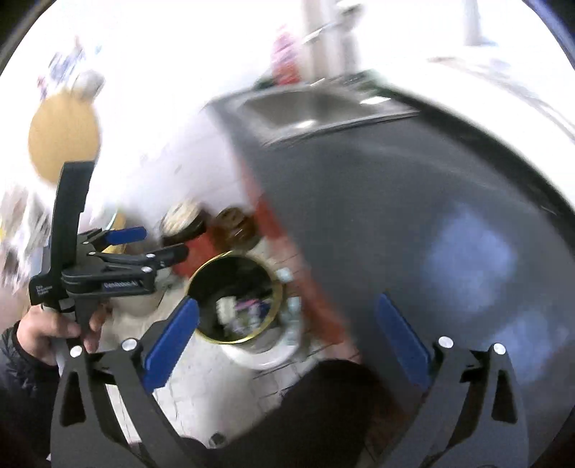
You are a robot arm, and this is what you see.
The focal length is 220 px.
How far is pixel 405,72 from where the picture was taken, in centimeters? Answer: Approx. 43.8 centimeters.
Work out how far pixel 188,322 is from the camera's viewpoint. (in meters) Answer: Approx. 0.097 meters.
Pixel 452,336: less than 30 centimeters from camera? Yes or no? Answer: Yes.
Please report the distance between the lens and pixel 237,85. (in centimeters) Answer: Approx. 79.9 centimeters.
